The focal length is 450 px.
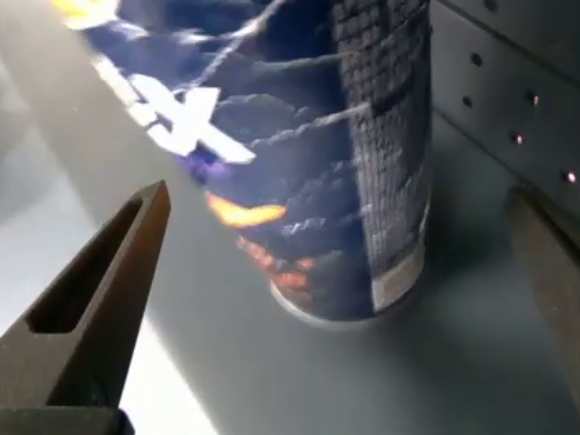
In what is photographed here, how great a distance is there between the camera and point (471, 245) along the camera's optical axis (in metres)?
0.177

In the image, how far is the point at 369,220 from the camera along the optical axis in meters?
0.101

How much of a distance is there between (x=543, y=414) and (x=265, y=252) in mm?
112

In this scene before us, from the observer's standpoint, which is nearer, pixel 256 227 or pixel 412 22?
pixel 412 22

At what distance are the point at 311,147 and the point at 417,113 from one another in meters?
0.023

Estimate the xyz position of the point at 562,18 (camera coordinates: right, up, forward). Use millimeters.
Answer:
(76, 55, 121)

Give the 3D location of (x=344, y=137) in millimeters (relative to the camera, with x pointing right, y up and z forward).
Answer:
(9, 13, 75)

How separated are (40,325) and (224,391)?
107mm

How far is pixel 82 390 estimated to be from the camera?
3.06 inches

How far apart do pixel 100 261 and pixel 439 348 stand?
0.123m

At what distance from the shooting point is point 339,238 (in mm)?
105

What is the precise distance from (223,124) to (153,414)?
0.480 ft

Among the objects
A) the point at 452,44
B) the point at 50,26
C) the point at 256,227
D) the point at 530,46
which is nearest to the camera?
the point at 256,227

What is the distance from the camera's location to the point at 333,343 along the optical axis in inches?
6.84

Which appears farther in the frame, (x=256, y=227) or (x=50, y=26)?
(x=50, y=26)

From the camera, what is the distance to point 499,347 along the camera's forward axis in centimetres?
16.0

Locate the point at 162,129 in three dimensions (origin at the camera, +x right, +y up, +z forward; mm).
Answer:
(-22, 15, 77)

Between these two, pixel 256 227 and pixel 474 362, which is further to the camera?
pixel 474 362

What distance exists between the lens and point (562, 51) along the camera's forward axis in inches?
5.02

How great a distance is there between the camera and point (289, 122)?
2.74 inches

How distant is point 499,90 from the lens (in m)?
0.160

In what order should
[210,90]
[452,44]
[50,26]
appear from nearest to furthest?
[210,90], [452,44], [50,26]

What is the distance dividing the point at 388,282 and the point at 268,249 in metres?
0.047
